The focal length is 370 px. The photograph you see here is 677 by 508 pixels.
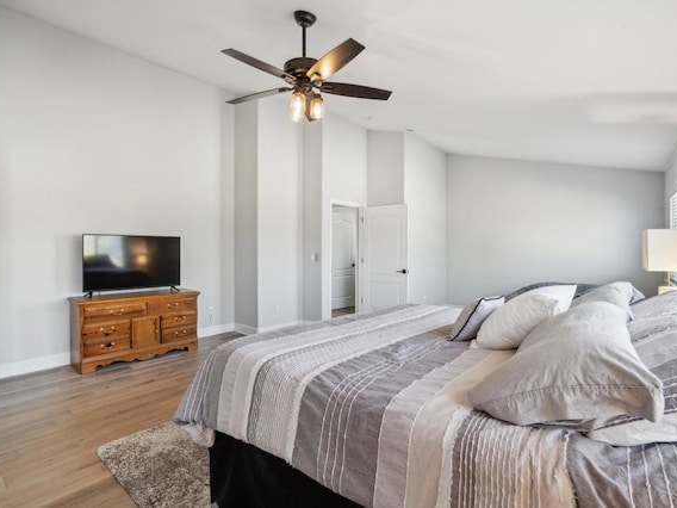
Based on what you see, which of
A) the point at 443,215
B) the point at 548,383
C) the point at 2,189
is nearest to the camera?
the point at 548,383

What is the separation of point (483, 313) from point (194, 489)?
180 centimetres

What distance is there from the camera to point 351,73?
382 cm

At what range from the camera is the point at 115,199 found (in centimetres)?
419

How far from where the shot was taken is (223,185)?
526 cm

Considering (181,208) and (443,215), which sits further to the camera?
(443,215)

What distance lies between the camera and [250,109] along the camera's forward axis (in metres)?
5.15

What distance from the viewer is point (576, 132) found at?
4.33 metres

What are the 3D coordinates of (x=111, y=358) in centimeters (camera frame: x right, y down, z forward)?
(-232, 106, 372)

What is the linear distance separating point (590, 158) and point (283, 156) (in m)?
4.53

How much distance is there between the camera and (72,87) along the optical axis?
12.7 feet

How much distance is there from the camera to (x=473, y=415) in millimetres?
1132

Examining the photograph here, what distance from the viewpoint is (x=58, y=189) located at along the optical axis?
379 centimetres

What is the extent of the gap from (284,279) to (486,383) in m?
4.59

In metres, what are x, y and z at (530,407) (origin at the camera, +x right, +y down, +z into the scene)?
(0.53, 0.43, 1.04)

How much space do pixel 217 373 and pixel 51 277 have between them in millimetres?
3115

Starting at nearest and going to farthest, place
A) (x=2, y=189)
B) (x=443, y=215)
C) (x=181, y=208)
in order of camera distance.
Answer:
(x=2, y=189)
(x=181, y=208)
(x=443, y=215)

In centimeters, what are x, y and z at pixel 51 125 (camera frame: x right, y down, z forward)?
(-295, -132, 373)

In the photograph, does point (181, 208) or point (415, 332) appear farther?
point (181, 208)

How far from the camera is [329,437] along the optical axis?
1.29 m

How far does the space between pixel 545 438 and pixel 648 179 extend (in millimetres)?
6609

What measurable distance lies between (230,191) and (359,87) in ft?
9.97
